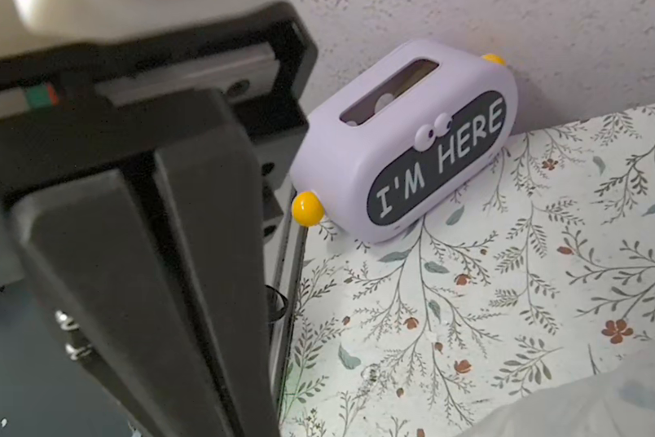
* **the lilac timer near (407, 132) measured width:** 13.2 centimeters
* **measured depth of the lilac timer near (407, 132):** 46.4 centimeters
